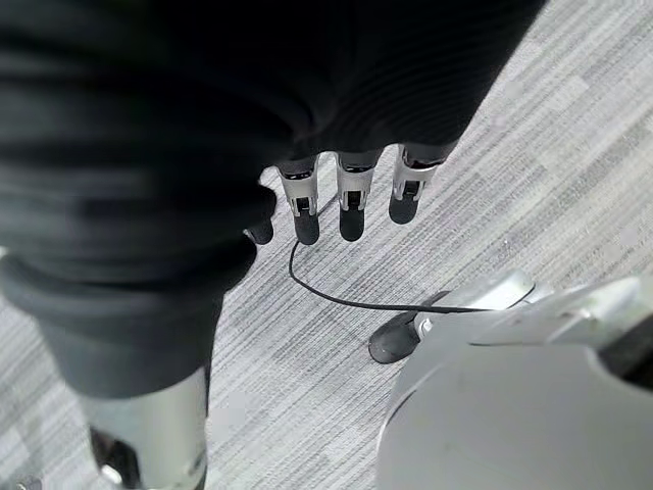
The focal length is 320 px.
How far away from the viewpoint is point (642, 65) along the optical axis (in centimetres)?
52.1

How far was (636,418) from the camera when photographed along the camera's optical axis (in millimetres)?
69

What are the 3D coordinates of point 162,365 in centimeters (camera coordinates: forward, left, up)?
(6.8, 3.1, -2.2)

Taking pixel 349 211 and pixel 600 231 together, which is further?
pixel 600 231

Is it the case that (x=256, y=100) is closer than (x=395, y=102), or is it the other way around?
(x=256, y=100)

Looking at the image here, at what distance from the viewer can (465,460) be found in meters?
0.119

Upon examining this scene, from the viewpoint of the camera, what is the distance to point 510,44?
73mm

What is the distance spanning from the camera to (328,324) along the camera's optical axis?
2.001 feet

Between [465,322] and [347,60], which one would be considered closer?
[347,60]

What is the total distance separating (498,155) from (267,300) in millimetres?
485

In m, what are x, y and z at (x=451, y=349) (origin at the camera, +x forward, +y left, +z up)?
(0.143, -0.062, -0.039)

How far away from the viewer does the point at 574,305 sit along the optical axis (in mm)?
131

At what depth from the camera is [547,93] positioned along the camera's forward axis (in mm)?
542

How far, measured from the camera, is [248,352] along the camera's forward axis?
63.6 centimetres

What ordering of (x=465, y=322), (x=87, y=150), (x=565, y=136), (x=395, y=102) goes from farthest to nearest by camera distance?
(x=565, y=136) → (x=465, y=322) → (x=395, y=102) → (x=87, y=150)

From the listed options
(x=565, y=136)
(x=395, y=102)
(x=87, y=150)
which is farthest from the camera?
(x=565, y=136)

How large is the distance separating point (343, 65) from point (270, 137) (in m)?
0.022

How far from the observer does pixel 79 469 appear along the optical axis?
717 millimetres

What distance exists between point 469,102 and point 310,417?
0.639 meters

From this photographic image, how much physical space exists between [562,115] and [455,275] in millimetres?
317

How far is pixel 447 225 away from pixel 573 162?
0.226 m

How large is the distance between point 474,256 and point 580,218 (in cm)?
17.8

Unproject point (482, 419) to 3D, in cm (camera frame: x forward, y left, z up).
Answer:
(9.9, -5.2, -4.8)
